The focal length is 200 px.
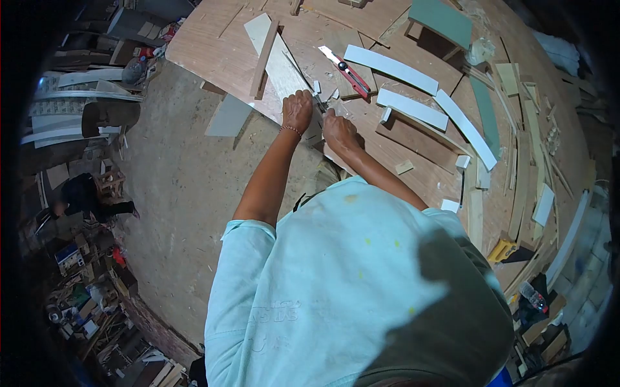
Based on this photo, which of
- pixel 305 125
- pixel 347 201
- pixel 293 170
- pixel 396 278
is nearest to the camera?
pixel 396 278

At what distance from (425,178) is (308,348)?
49.7 cm

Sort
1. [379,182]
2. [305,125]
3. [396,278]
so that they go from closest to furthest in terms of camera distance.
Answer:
[396,278] → [379,182] → [305,125]

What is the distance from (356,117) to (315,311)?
0.452 meters

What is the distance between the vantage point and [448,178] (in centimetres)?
48.4

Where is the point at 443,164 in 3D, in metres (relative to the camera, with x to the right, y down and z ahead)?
(0.338, -0.099, 0.470)

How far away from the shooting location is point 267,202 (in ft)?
0.981

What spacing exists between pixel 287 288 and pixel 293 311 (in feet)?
0.094

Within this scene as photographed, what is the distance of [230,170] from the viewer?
4.463ft

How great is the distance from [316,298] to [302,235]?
0.096 m

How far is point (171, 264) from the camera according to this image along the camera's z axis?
5.748ft

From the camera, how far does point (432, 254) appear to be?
200 mm

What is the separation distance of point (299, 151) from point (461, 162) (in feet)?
3.382

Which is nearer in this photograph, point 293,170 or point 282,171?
point 282,171

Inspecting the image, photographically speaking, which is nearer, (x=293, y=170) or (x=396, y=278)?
(x=396, y=278)

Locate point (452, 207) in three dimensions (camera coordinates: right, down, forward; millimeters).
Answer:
(387, 20, 491)

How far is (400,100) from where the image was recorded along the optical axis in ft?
1.457

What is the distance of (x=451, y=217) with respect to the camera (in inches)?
11.62

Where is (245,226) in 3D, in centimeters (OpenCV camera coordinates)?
(-10.3, 3.6, 25.7)

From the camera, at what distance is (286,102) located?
41.0 cm

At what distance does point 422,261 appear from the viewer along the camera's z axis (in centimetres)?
19.7

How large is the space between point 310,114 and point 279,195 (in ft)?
0.662

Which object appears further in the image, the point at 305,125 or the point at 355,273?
the point at 305,125
